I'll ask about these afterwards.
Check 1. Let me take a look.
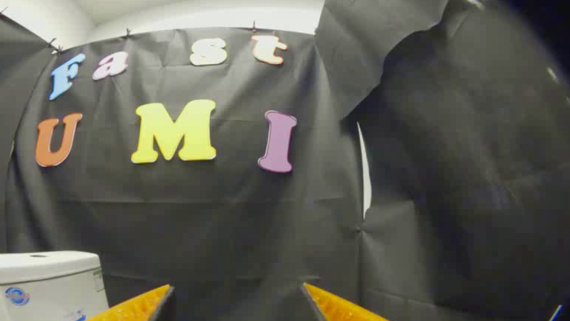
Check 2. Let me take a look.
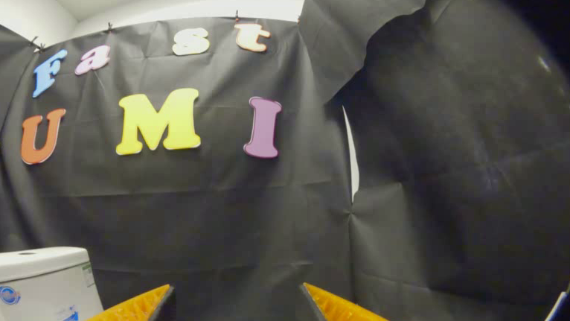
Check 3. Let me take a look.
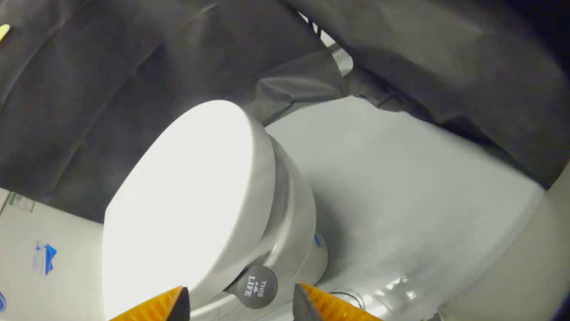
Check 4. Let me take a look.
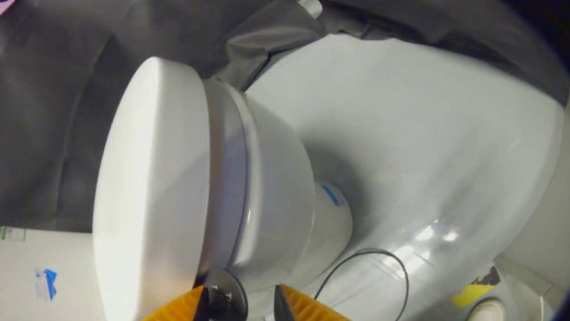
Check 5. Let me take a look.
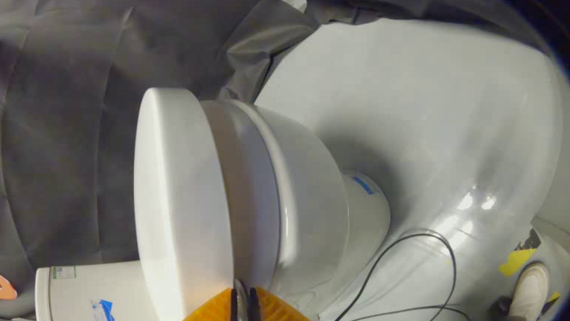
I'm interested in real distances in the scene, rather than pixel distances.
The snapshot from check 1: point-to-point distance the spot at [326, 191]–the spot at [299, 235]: 239 mm.
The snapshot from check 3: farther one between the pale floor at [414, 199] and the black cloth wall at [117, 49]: The black cloth wall.
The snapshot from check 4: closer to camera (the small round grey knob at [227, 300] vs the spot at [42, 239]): The small round grey knob at [227, 300].
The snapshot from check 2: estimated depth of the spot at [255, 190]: 996 mm.
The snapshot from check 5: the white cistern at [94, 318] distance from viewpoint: 256 mm.
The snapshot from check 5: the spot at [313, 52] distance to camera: 649 mm.
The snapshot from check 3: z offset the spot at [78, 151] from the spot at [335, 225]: 136 mm.
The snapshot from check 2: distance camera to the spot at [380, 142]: 734 mm.
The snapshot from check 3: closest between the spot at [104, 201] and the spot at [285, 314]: The spot at [285, 314].
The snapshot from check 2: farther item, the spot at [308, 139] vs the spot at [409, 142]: The spot at [308, 139].
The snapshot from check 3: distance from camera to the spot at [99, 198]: 861 mm.
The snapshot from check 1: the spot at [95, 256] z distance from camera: 431 mm.
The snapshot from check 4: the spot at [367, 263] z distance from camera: 383 mm.
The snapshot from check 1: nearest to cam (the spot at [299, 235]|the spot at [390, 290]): The spot at [390, 290].
